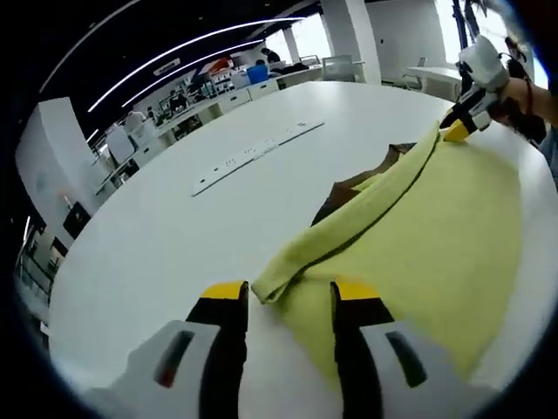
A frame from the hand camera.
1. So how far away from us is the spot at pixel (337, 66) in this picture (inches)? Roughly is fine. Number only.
79
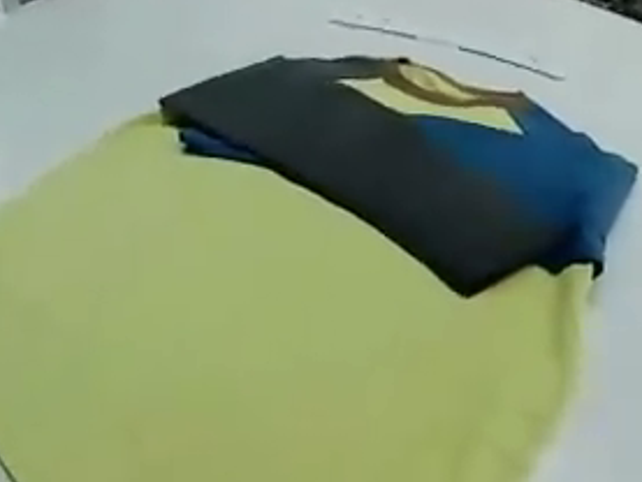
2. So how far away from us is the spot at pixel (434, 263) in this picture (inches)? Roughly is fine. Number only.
9
